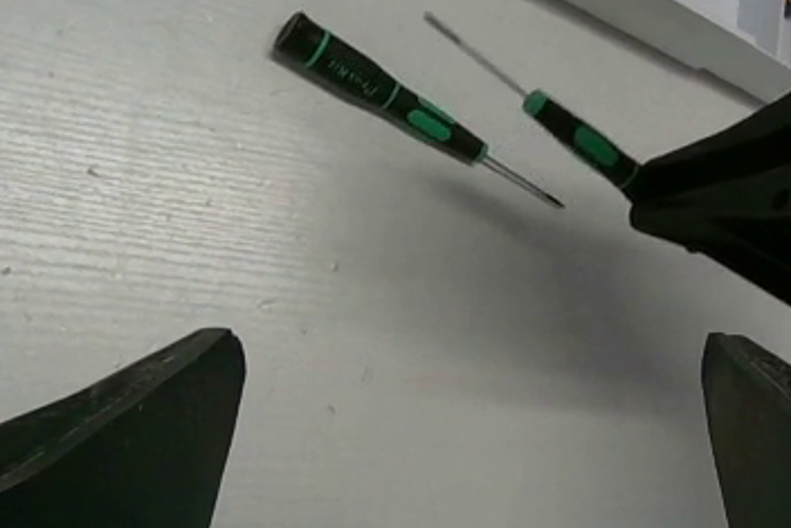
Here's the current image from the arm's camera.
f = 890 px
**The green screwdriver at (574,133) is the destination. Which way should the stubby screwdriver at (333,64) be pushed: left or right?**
right

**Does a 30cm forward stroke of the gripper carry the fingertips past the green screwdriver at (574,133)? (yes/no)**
yes

